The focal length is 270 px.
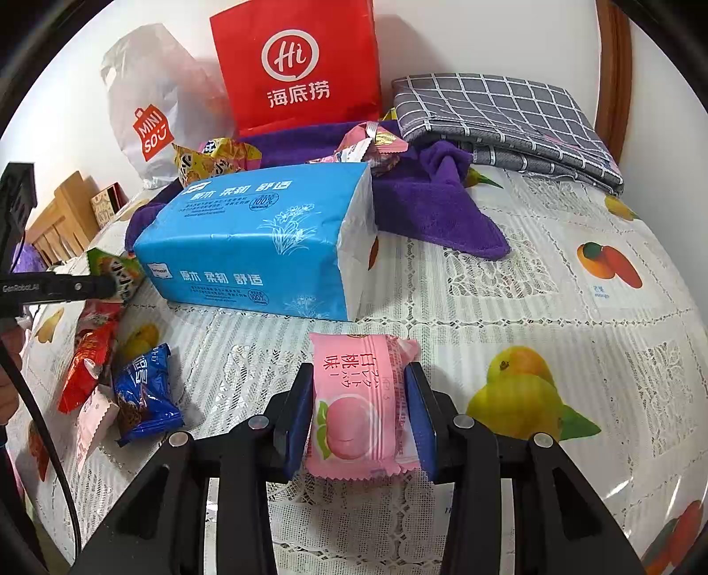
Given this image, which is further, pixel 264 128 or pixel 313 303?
pixel 264 128

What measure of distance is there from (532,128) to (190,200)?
40.8 centimetres

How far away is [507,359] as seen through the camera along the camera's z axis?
0.124 metres

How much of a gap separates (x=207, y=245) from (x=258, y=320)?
2.15 inches

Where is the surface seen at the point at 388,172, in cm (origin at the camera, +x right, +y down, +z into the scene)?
(2.9, -13.0, 25.3)

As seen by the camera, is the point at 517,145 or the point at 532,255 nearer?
the point at 532,255

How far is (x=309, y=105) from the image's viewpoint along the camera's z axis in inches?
12.24

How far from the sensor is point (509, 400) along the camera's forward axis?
11.0 cm

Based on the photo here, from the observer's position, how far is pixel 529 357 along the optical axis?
0.122 meters

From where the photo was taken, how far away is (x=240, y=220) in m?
0.124

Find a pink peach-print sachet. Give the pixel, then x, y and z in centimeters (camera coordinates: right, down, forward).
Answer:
[361, 403], at (0.1, 3.9, 9.9)

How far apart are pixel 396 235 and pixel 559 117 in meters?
0.397

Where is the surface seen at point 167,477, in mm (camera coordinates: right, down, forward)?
(-50, 46, 46)

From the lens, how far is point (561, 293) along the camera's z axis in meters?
0.146

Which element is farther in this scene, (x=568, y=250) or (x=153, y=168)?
(x=153, y=168)

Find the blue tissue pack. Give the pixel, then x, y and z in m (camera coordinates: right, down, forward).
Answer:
(257,248), at (-0.048, -0.025, 0.121)

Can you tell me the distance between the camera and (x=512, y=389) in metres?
0.113

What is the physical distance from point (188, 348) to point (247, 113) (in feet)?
1.225

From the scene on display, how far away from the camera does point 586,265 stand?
0.524 feet
